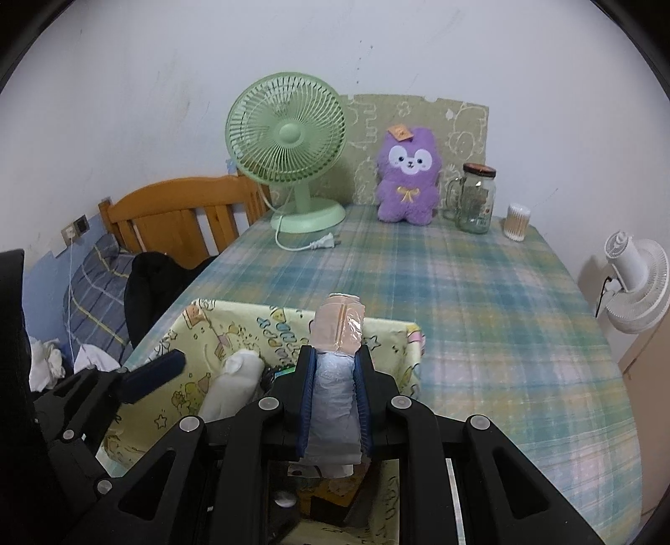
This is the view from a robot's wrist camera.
Query: Which is the more distant of pixel (454, 227) and the yellow cartoon-printed box at (235, 323)?
Result: pixel (454, 227)
Query: Which is the more distant of pixel (407, 237) and pixel (443, 389)?
Result: pixel (407, 237)
Query: Which is the more distant of pixel (278, 418) and pixel (428, 134)?
Result: pixel (428, 134)
Query: Which is the more distant of pixel (503, 421) and pixel (454, 202)?
Result: pixel (454, 202)
